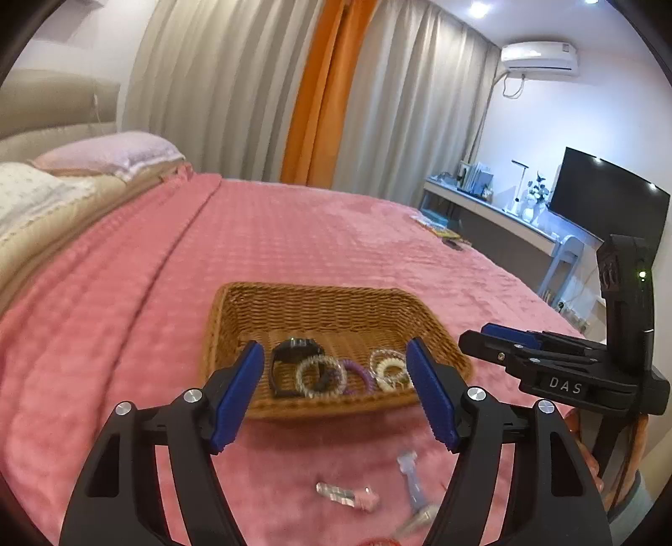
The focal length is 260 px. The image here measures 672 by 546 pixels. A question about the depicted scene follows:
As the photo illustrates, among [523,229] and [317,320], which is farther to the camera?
[523,229]

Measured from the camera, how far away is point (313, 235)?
69.8 cm

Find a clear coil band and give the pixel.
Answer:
(321, 376)

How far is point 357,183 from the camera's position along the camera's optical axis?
6.671 ft

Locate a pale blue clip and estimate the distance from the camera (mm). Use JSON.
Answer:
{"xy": [412, 479], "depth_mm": 179}

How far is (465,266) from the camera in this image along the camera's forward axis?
2.493ft

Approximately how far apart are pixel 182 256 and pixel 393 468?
1.622ft

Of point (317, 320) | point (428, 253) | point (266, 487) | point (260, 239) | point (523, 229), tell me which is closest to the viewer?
point (266, 487)

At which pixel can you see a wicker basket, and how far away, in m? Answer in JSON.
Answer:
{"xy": [319, 303], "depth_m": 0.351}

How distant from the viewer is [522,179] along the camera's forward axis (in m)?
1.59

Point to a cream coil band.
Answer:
(391, 372)

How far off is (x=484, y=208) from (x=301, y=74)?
162.2 centimetres

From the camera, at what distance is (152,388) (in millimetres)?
205

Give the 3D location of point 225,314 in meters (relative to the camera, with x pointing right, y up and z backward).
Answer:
(-0.127, -0.042, -0.278)

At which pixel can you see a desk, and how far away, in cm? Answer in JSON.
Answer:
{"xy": [496, 210], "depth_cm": 141.8}

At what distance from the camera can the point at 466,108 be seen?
1862 mm

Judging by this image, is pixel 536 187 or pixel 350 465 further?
pixel 536 187

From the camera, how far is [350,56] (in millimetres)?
1463

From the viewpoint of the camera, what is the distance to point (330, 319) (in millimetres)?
358

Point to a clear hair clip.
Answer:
(347,496)

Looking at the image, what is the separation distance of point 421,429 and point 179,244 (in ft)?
1.83

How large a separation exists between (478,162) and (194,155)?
250.2 centimetres

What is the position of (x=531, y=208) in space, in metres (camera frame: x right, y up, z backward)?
(1.532, 0.551, -1.548)
